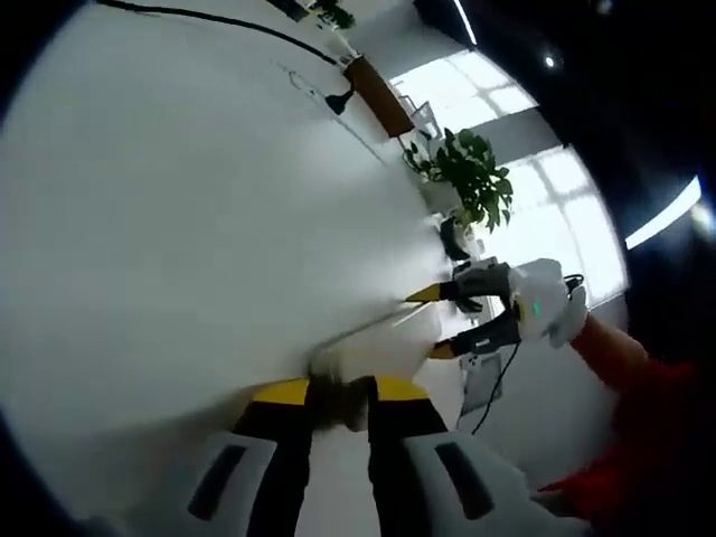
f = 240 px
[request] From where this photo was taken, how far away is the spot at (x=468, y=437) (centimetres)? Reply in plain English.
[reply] From the lens, the spot at (x=468, y=437) is about 5.4 centimetres away.
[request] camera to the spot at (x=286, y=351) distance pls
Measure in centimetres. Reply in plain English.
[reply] The depth of the spot at (x=286, y=351) is 12.1 centimetres.
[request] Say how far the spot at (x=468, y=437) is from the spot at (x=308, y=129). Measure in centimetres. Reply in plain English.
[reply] From the spot at (x=468, y=437) to the spot at (x=308, y=129) it is 28.0 centimetres.
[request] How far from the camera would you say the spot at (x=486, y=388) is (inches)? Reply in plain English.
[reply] The range from the camera to the spot at (x=486, y=388) is 47.9 inches.
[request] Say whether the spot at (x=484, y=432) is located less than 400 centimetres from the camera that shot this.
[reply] yep
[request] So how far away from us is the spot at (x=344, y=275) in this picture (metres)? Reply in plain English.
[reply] Relative to the camera, the spot at (x=344, y=275) sits at a depth of 0.193 metres.
